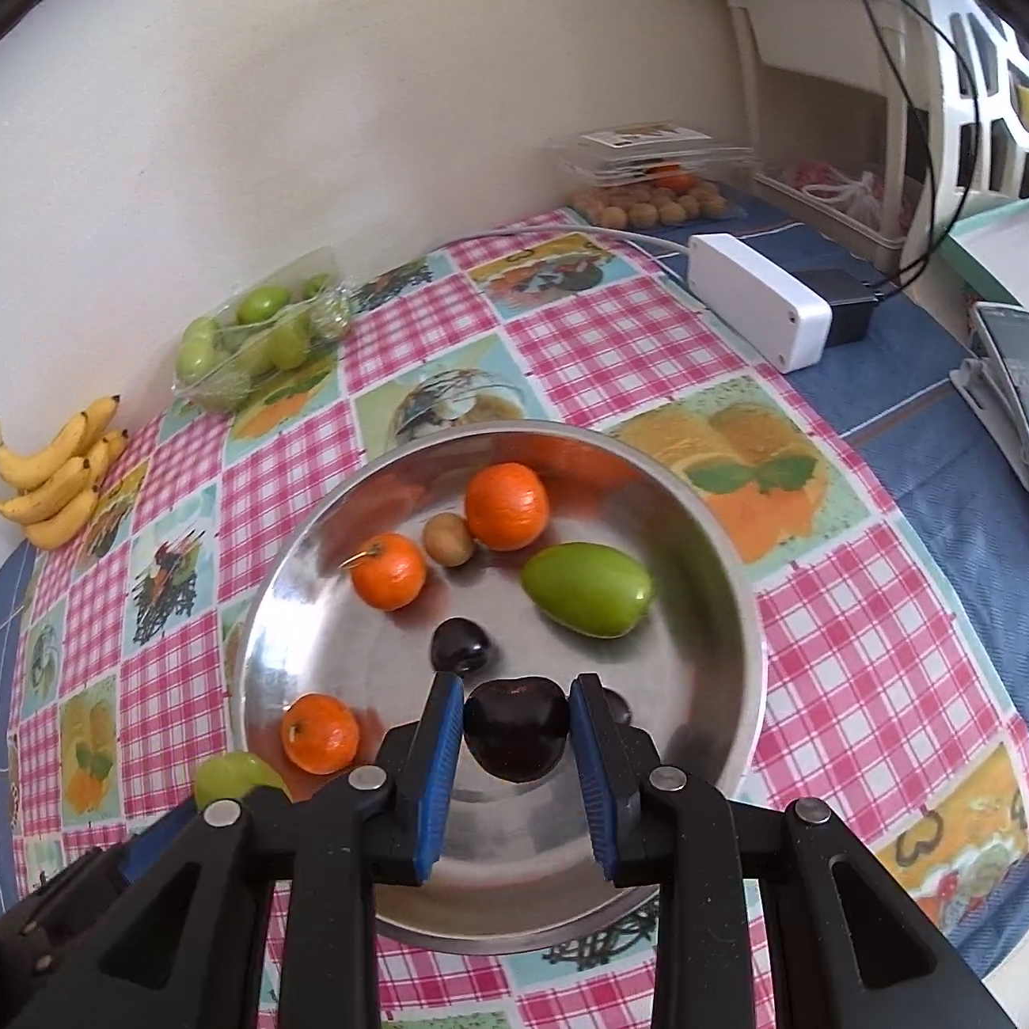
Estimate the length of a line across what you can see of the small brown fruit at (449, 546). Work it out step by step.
Physical size ≈ 2.6 cm
Edge pixels: (434, 516), (460, 565)
Size in the image = sqrt((460 - 434)^2 + (565 - 516)^2) = 55 px
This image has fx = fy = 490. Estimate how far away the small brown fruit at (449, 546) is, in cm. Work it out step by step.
Depth = focal length * physical size / size in the image = 490 * 2.6 / 55 = 23.2 cm
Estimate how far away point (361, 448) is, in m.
0.302
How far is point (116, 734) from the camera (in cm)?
25.2
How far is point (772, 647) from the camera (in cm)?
18.2
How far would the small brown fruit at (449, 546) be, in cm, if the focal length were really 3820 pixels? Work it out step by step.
Depth = focal length * physical size / size in the image = 3820 * 2.6 / 55 = 180.6 cm
